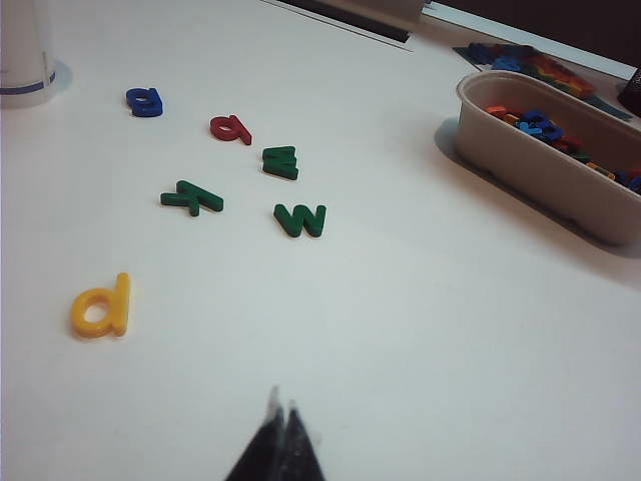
**Question:** what depth is pixel x=4, y=159 at
[centimetres]
**Answer:** 26.6

**Question:** Would you say pixel x=621, y=398 lies more than 44 cm from where the camera is? Answer yes or no.
**Answer:** no

**Question:** Along the viewing direction, how far away is pixel x=181, y=313? [centimetres]
**Answer:** 21.6

**Question:** How far is pixel x=247, y=268 from where the picture was taken? [centimetres]
**Answer:** 24.3

**Question:** For this image, determine the depth of pixel x=68, y=193. [centimetres]
**Answer:** 25.6

**Question:** Taking depth into account, what's the distance between pixel x=621, y=398 and pixel x=4, y=159? [centimetres]
**Answer:** 36.2

**Question:** Determine whether pixel x=511, y=312 is located at a distance greater than 50 cm from the camera. Answer yes or no.
**Answer:** no

**Question:** What's the camera's distance to pixel x=456, y=194? [centimetres]
**Answer:** 33.3

